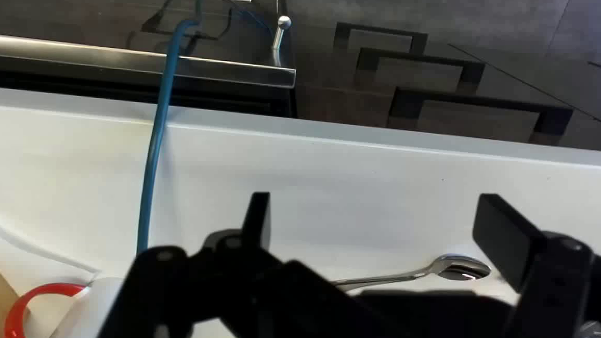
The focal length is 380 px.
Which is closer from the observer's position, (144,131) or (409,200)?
(144,131)

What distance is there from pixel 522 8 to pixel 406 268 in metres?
1.042

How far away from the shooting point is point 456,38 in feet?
3.722

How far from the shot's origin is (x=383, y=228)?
0.371 meters

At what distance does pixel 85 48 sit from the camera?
1.169 feet

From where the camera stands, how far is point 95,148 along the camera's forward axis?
31.7cm

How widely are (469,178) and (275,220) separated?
7.21 inches

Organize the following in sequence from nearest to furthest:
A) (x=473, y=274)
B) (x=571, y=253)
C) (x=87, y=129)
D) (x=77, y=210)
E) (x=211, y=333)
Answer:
(x=571, y=253) < (x=87, y=129) < (x=77, y=210) < (x=473, y=274) < (x=211, y=333)

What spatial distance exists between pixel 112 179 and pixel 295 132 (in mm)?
165

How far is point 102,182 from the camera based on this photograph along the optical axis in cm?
33.5

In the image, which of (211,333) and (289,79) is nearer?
(289,79)

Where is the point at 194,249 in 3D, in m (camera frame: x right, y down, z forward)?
(-0.104, 0.079, 0.374)

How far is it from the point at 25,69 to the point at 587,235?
577 mm

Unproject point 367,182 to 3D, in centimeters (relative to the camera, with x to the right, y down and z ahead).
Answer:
(6.0, 1.2, 34.4)

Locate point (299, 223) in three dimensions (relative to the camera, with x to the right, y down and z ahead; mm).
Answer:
(-1, 52, 362)

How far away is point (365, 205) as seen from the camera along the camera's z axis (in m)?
0.356

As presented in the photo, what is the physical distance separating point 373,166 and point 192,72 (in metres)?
0.191

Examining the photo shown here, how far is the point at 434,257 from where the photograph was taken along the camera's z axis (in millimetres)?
395

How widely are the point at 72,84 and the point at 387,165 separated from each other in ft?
1.016

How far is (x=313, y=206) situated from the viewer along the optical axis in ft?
1.159

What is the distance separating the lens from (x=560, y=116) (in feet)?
1.533

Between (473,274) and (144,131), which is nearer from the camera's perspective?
(144,131)

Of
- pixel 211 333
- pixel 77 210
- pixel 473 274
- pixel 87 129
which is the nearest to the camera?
pixel 87 129
